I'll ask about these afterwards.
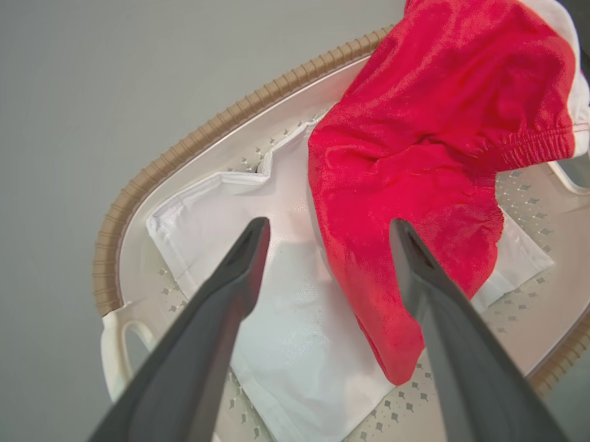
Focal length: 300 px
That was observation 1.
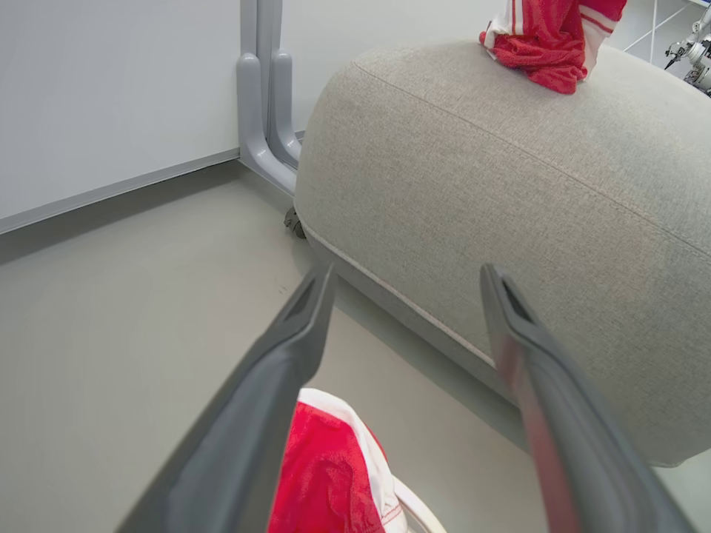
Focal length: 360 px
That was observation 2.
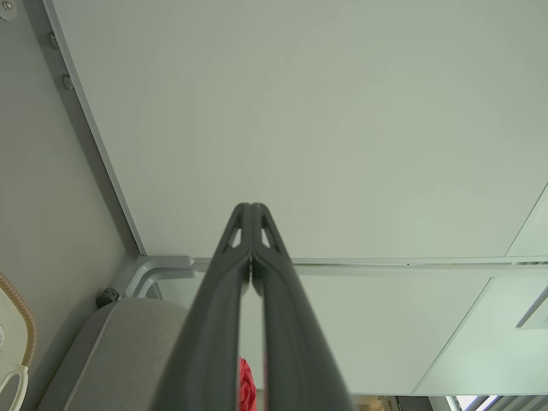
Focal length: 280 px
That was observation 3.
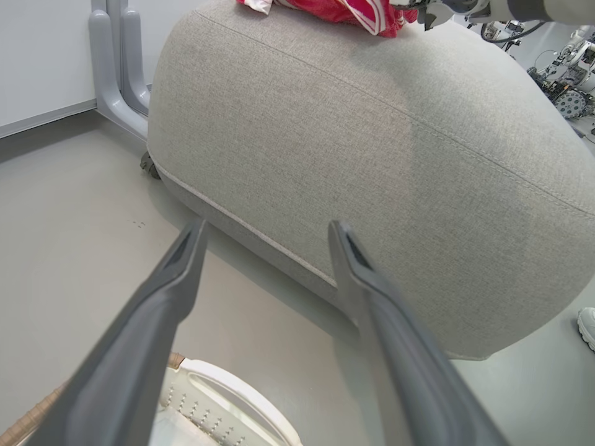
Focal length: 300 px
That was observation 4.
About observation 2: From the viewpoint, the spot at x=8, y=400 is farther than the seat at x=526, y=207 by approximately 85 millimeters.
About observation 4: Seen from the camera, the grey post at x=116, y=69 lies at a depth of 571 millimeters.
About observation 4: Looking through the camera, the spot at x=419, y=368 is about 66 millimeters away.
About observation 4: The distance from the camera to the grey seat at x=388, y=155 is 318 millimeters.
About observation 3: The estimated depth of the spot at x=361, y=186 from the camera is 779 millimeters.
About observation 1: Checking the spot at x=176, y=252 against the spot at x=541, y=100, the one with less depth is the spot at x=541, y=100.
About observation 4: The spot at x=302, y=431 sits 372 millimeters from the camera.
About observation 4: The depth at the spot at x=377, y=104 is 318 millimeters.
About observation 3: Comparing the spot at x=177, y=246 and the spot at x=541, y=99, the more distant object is the spot at x=177, y=246.
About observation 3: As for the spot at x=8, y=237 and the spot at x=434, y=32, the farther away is the spot at x=434, y=32.
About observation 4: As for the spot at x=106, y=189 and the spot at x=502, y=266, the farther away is the spot at x=106, y=189.
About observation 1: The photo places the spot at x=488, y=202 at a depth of 217 millimeters.
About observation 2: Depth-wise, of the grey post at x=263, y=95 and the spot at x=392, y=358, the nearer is the spot at x=392, y=358.
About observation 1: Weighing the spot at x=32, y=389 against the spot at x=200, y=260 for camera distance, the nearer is the spot at x=200, y=260.
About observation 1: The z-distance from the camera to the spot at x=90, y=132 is 359 millimeters.
